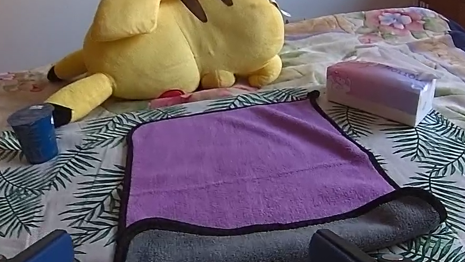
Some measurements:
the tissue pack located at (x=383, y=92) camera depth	507 millimetres
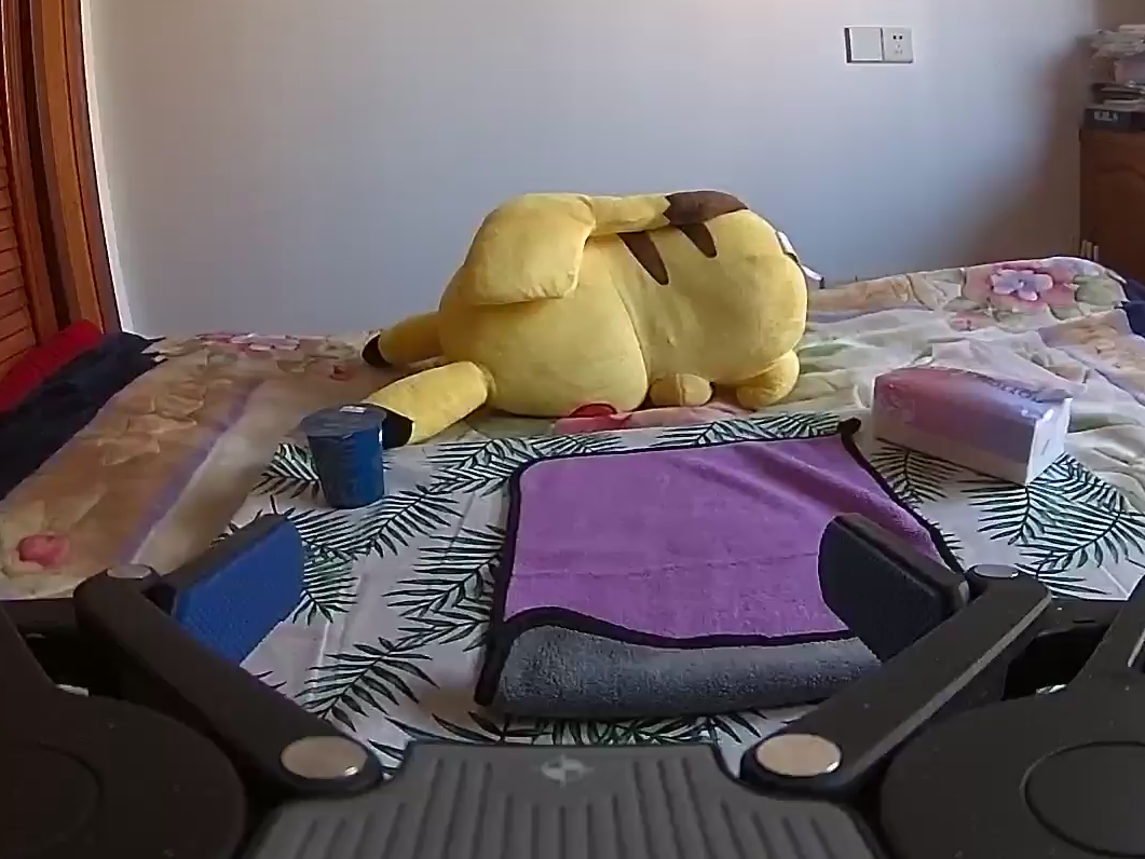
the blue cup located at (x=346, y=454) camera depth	590 millimetres
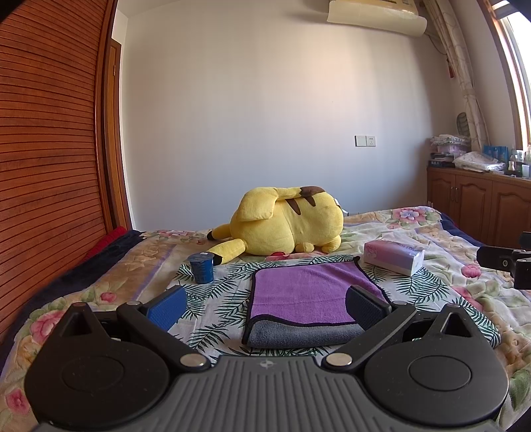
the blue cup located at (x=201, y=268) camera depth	592 millimetres
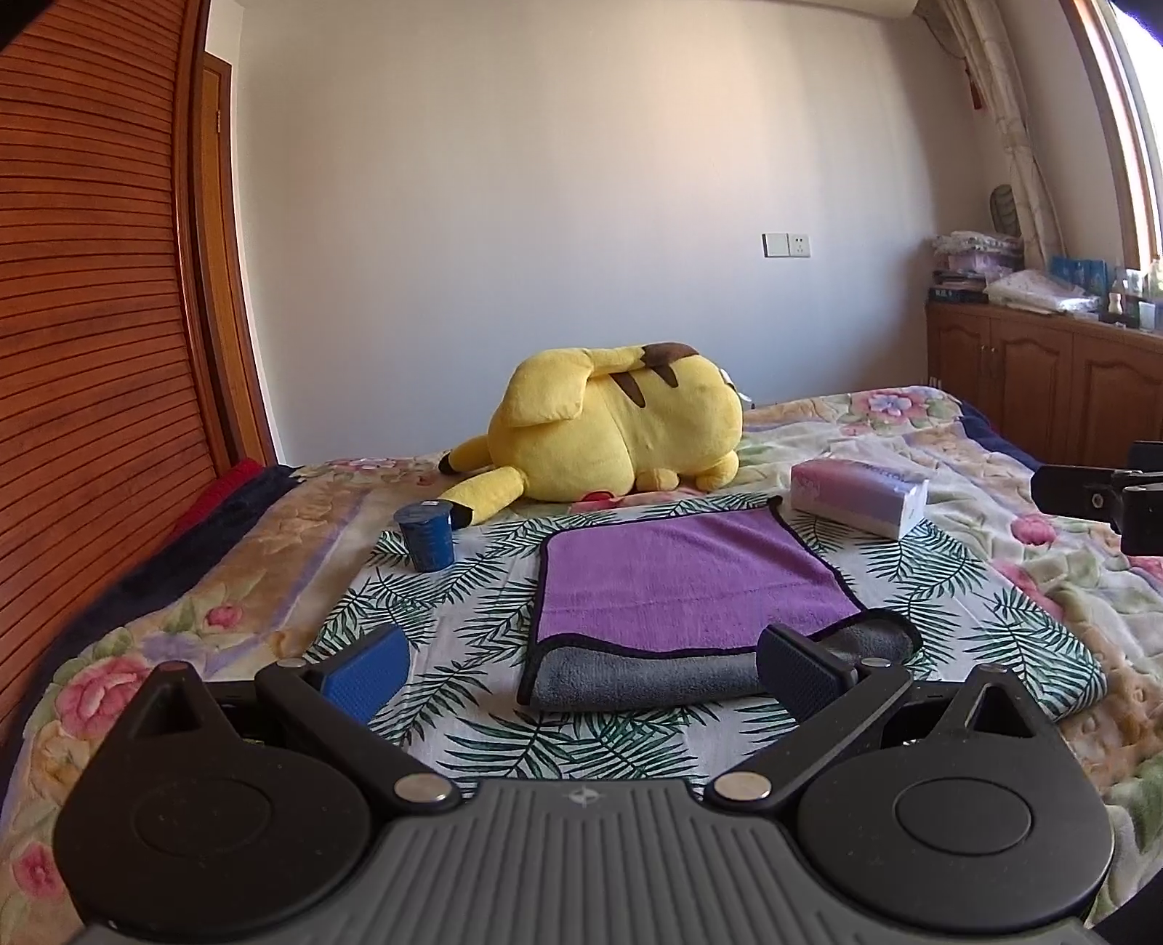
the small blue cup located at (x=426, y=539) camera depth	578 millimetres
